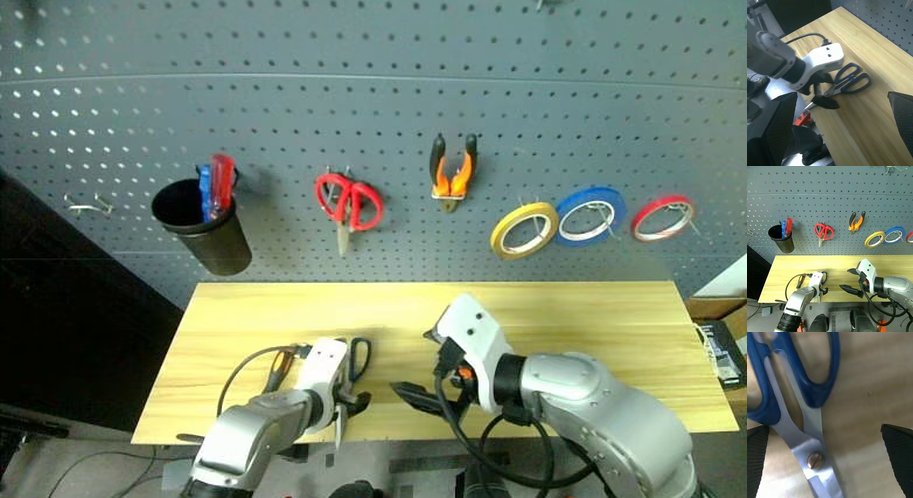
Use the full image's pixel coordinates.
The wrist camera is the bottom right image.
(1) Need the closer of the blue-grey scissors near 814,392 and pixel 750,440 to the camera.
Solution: pixel 750,440
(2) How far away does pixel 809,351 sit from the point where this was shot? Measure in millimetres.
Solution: 99 millimeters
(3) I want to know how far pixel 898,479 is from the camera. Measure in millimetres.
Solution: 89 millimeters
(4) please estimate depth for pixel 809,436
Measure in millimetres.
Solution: 105 millimeters
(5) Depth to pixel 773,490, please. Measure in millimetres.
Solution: 109 millimeters
